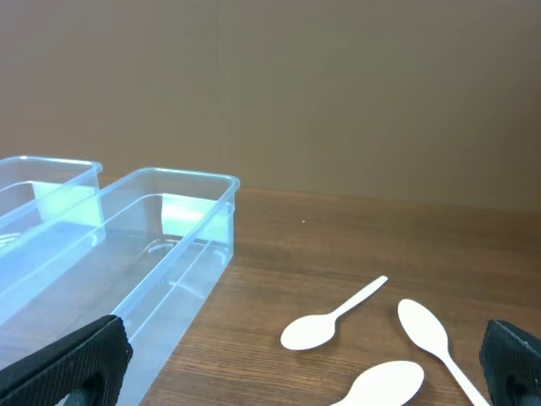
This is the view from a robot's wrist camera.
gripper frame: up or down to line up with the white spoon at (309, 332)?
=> down
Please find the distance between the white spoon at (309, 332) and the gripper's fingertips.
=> 25.8 cm
